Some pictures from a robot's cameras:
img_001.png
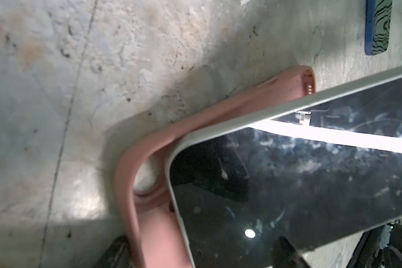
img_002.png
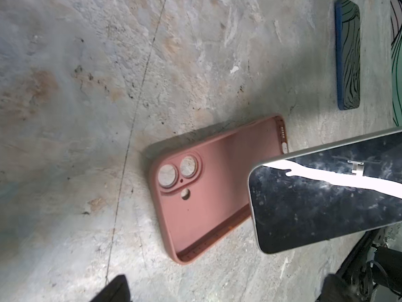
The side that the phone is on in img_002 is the right.
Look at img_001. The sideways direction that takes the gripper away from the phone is left.
